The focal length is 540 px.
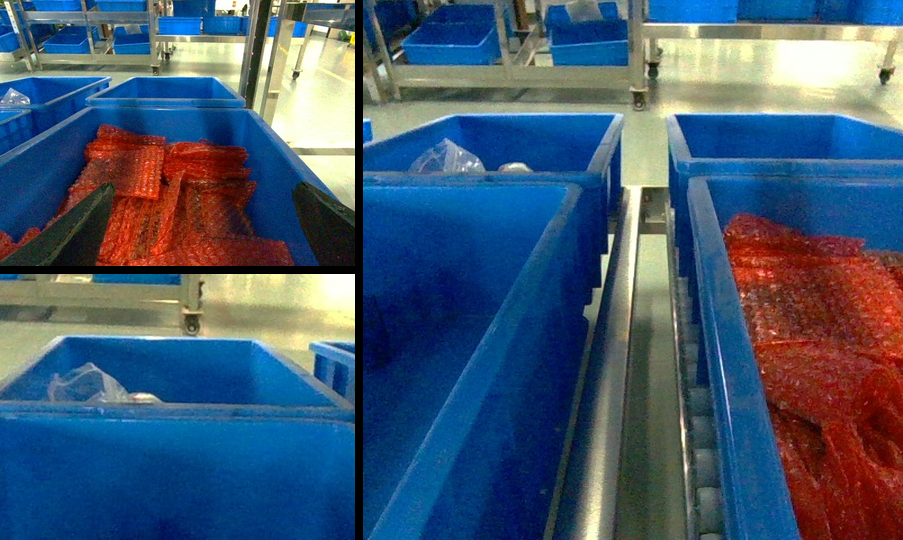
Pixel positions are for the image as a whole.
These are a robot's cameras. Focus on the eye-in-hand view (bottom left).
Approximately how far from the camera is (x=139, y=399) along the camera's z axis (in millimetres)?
835

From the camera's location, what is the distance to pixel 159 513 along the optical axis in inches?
18.74

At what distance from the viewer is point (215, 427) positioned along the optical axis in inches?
18.25

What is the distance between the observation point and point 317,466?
468 mm

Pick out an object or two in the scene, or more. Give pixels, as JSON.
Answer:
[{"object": "big blue bin", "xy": [154, 440]}]

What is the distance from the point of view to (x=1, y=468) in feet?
1.49

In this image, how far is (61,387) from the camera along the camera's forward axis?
29.34 inches

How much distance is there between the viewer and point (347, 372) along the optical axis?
80.4 centimetres
